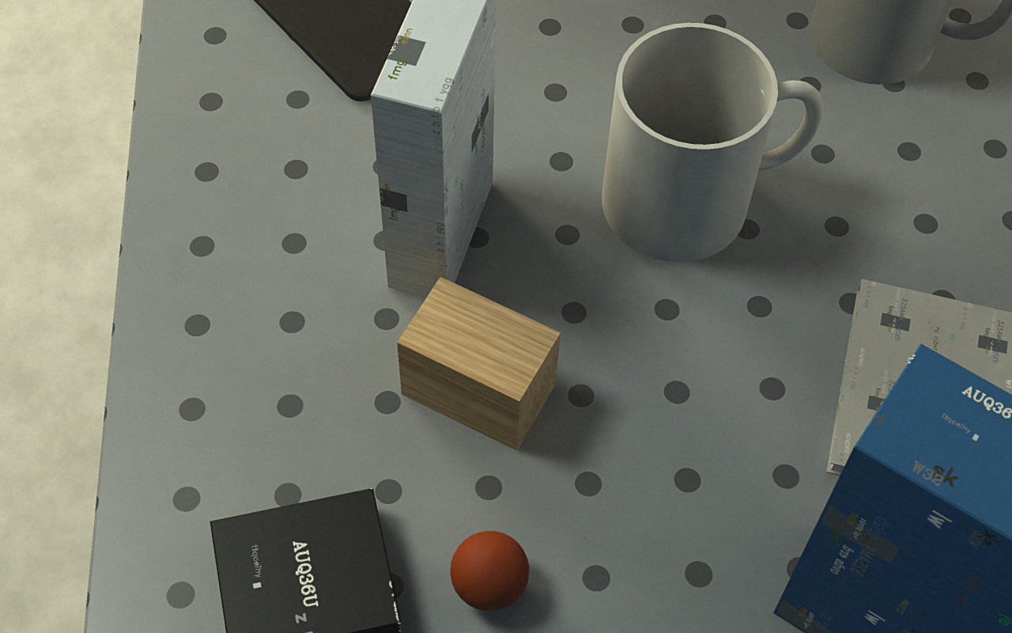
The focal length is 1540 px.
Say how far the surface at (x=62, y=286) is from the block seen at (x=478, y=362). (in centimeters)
about 127.2 centimetres
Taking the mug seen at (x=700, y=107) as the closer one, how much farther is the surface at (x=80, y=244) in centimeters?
about 107.2 centimetres
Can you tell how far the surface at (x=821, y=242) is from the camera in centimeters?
about 90.0 centimetres
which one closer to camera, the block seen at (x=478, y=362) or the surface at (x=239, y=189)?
the block seen at (x=478, y=362)
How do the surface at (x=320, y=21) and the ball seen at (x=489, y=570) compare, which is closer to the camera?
the ball seen at (x=489, y=570)
